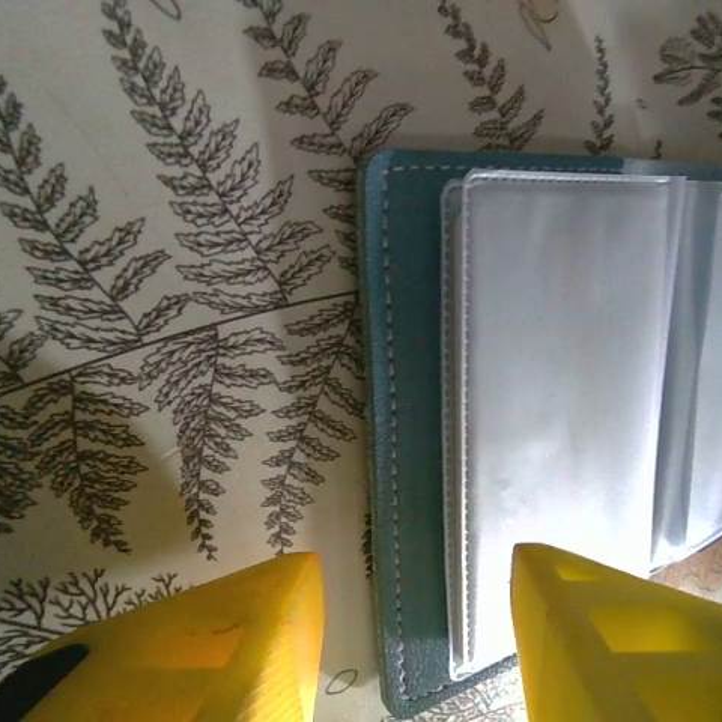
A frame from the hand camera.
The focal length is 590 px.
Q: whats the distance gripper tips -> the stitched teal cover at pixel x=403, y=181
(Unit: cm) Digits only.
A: 6.2
